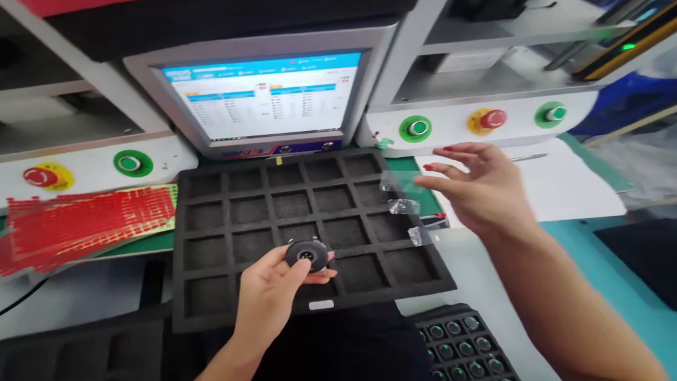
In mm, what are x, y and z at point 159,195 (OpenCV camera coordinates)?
(-300, 9, 286)

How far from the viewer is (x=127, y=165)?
26.4cm

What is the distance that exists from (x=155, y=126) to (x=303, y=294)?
0.391 m

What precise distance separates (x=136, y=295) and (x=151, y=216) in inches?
27.15

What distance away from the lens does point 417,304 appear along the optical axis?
82.7cm

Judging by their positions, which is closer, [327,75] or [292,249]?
[292,249]

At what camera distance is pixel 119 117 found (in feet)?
0.899

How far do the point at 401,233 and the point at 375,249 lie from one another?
0.229ft

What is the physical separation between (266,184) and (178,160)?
0.523 feet

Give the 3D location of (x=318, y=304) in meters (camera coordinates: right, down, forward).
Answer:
(-0.025, 0.188, 0.235)

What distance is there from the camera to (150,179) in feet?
0.943

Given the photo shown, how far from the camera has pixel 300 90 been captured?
274 millimetres

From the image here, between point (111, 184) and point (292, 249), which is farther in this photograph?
point (111, 184)

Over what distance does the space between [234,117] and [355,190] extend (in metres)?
0.232

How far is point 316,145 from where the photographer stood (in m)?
0.389

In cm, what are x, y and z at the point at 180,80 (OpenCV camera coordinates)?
(-17.9, -16.7, 21.4)

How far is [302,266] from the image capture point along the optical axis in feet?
0.601

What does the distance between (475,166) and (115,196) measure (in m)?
0.513

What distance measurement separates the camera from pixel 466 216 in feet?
0.754

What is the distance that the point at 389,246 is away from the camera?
0.961ft
